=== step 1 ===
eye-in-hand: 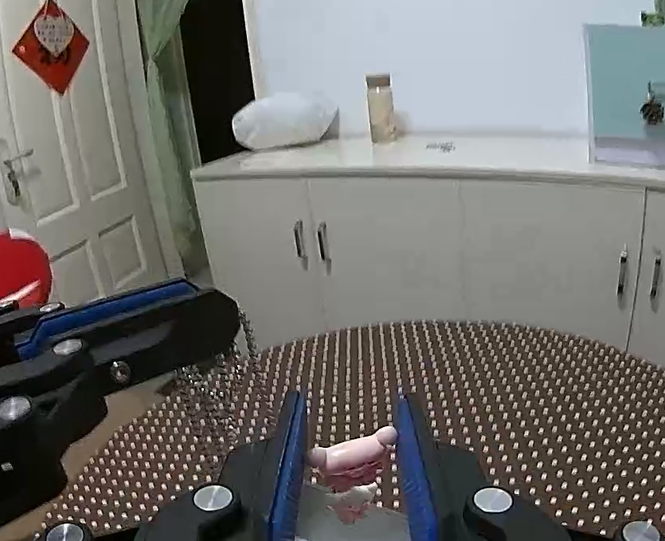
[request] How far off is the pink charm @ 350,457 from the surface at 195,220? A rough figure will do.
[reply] 254 centimetres
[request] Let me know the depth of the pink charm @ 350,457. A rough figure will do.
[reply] 12 centimetres
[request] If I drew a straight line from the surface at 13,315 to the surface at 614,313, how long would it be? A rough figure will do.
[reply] 100 centimetres
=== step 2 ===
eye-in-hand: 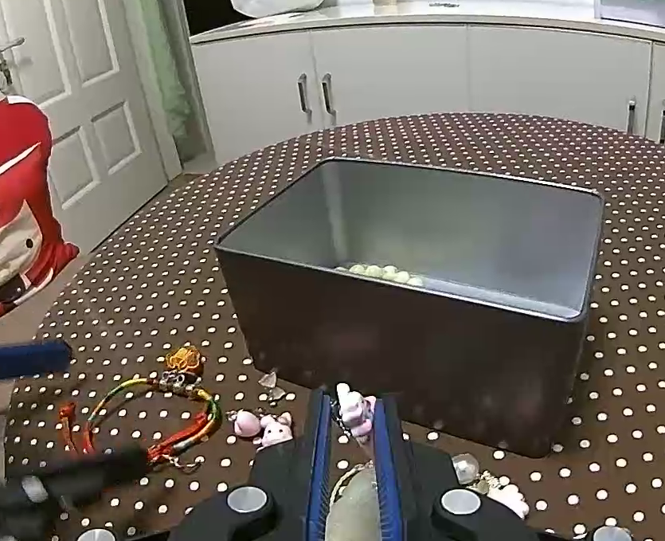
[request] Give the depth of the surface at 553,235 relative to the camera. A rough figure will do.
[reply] 21 centimetres
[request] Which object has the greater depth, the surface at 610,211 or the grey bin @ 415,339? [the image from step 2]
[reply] the surface at 610,211
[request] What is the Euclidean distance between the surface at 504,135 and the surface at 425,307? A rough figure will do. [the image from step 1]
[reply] 57 centimetres
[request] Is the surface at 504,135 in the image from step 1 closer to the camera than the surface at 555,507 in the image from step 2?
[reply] no
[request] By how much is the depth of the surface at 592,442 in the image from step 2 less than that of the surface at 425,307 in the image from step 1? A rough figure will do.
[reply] 94 centimetres
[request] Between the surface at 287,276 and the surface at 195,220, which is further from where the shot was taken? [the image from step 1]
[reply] the surface at 195,220
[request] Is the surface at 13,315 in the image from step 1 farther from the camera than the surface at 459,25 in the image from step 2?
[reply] no
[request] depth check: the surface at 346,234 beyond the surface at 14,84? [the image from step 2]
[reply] no
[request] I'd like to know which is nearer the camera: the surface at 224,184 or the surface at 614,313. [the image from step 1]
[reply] the surface at 614,313
